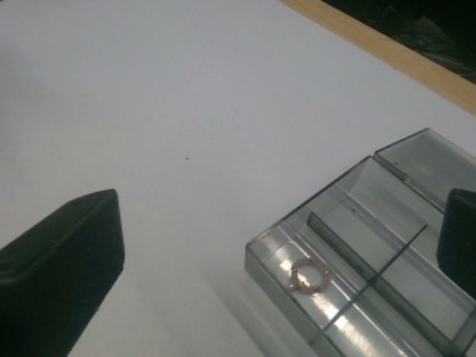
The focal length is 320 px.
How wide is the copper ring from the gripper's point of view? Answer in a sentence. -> The copper ring has a width of 28 mm.
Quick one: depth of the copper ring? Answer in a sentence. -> As far as I can tell, the copper ring is 221 mm from the camera.
